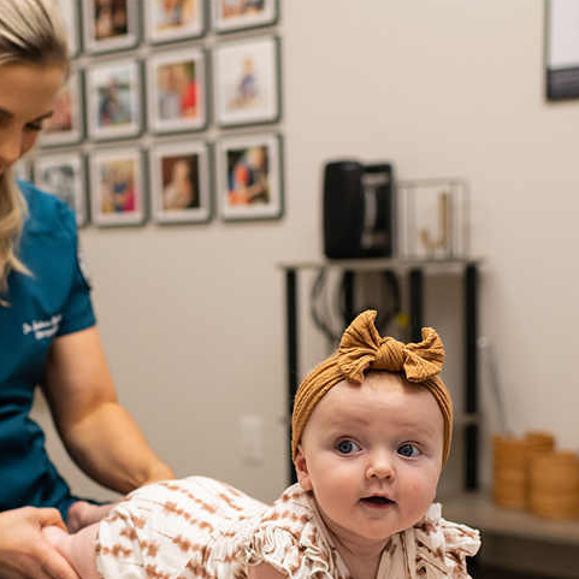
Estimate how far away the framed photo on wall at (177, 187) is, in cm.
320.3
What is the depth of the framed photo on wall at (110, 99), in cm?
333.0
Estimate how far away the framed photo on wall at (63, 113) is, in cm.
346.3
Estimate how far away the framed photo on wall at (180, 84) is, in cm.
315.6
